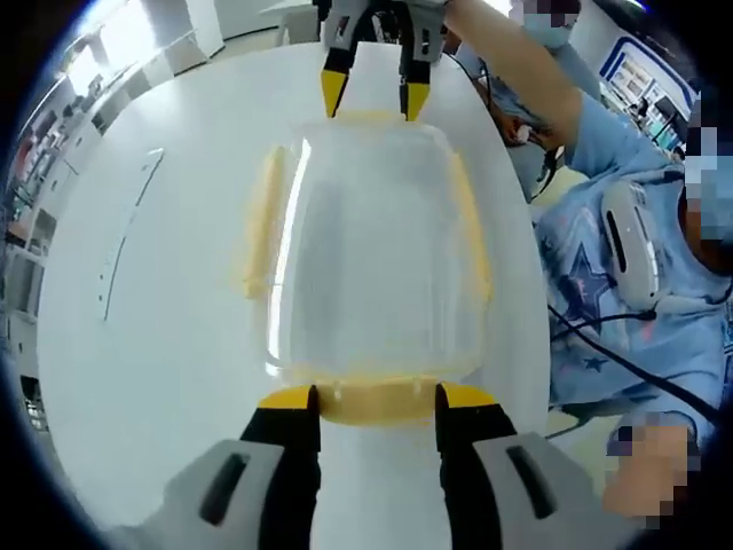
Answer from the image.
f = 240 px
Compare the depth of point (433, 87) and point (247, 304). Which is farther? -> point (433, 87)
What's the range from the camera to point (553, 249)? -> 0.300 meters
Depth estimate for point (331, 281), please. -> 0.209 meters
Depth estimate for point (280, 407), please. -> 0.082 meters
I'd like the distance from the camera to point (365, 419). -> 0.103 meters
